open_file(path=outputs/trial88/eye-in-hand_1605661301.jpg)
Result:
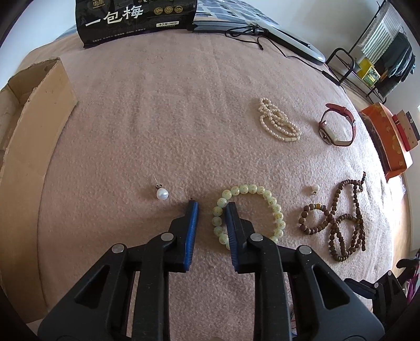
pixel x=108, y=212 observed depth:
10 centimeters.
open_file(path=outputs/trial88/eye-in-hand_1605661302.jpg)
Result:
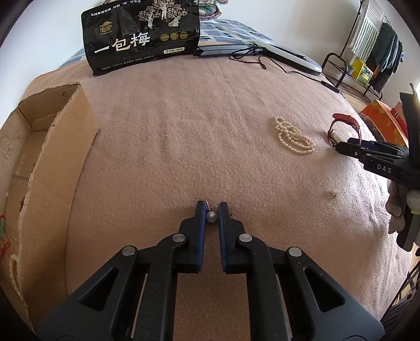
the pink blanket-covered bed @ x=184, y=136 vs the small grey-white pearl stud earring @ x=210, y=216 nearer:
The small grey-white pearl stud earring.
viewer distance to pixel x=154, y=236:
11 centimeters.
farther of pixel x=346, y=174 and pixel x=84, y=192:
Pixel x=346, y=174.
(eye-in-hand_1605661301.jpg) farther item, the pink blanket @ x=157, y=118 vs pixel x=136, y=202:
The pink blanket @ x=157, y=118.
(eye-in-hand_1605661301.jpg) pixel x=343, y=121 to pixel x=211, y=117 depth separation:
7 centimeters.
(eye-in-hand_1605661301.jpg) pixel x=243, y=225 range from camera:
9 centimeters.
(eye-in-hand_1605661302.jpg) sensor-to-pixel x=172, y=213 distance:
12 centimeters.
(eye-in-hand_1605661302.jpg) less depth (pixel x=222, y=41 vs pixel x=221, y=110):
Pixel x=221, y=110.
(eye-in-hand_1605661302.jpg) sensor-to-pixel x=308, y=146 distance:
17 centimeters.
